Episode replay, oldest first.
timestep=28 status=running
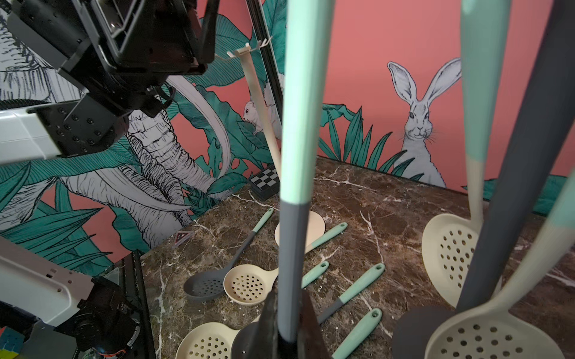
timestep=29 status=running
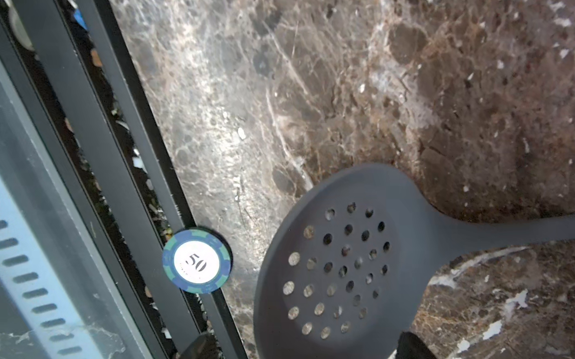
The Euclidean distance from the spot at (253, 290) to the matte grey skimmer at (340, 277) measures 6.2 centimetres.
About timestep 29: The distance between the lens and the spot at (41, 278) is 17.7 centimetres.
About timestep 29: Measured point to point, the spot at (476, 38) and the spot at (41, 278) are 27.1 centimetres apart.
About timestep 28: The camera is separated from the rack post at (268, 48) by 76.9 centimetres.
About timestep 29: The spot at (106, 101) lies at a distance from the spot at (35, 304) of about 13.5 centimetres.
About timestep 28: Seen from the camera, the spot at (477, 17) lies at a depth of 8.6 centimetres.
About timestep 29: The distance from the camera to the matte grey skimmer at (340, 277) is 13.3 centimetres.
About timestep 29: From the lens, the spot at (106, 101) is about 14.9 centimetres away.
